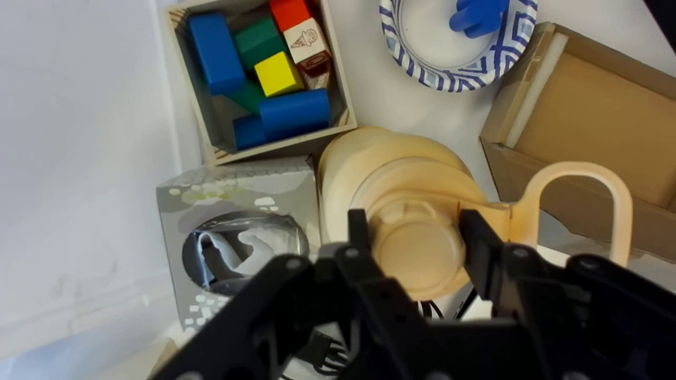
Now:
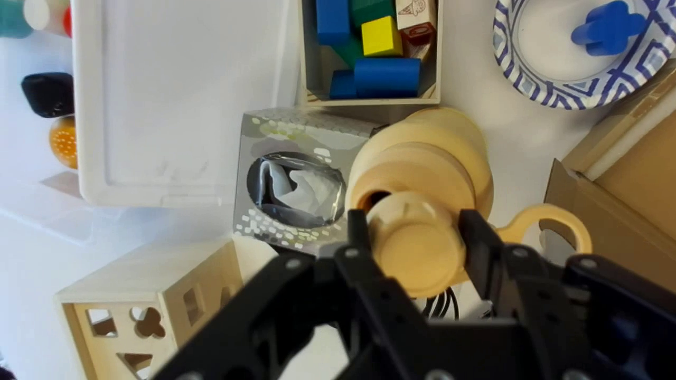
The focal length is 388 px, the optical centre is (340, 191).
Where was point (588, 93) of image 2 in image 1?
[483, 71]
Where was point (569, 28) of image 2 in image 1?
[445, 19]
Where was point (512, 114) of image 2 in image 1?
[422, 110]
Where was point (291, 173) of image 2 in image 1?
[240, 236]
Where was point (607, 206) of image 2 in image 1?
[534, 165]
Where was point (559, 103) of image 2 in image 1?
[463, 86]
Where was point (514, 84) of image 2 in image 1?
[420, 80]
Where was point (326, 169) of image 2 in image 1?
[274, 219]
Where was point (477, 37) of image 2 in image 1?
[368, 47]
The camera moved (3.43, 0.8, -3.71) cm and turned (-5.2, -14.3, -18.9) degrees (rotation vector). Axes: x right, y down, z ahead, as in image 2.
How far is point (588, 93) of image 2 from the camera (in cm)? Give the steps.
Same point in image 1: (483, 71)
Lens distortion: small
Corrected for the turn = (483, 71) rotated by (5.2, 14.3, 18.9) degrees = (658, 91)
Disparity in x = 658 - 588 = 70 px
Pixels from centre = 658 - 340 = 318 px
Depth = (focal length · move right - pixels from centre · move ahead) / disparity = (388 · 3.43 - 318 · (-3.71)) / 70 = (1330.84 - (-1179.78)) / 70 = 2510.62 / 70 = 35.9 cm
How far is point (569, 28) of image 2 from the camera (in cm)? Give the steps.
Same point in image 1: (445, 19)
Lens distortion: small
Corrected for the turn = (445, 19) rotated by (5.2, 14.3, 18.9) degrees = (634, 19)
Disparity in x = 634 - 569 = 65 px
Pixels from centre = 634 - 340 = 294 px
Depth = (focal length · move right - pixels from centre · move ahead) / disparity = (388 · 3.43 - 294 · (-3.71)) / 65 = (1330.84 - (-1090.74)) / 65 = 2421.58 / 65 = 37.3 cm
